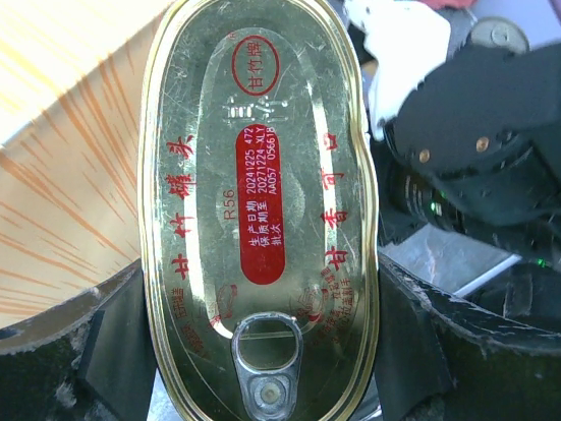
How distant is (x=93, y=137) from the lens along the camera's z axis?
0.214 metres

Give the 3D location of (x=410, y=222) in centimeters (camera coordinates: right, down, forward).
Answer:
(9.1, 0.8, 28.0)

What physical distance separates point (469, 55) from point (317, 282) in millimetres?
110

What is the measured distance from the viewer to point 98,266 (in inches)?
13.93

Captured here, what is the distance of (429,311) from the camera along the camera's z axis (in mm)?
88

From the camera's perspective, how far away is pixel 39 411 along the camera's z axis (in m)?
0.062

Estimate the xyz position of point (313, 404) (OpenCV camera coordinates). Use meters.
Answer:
(0.009, 0.053, 0.108)

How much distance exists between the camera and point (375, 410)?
0.430 m

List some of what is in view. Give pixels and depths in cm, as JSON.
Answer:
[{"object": "oval gold can", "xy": [260, 165], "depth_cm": 11.9}]

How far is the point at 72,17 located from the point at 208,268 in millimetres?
152

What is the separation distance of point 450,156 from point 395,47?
92 mm

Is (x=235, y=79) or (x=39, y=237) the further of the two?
(x=39, y=237)

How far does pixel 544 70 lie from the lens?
0.429 ft

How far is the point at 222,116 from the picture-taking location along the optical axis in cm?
11.8

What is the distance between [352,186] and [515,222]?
0.093 m

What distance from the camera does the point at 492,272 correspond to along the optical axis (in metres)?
0.502

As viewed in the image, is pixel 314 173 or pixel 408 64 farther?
pixel 408 64

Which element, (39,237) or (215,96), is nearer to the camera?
(215,96)
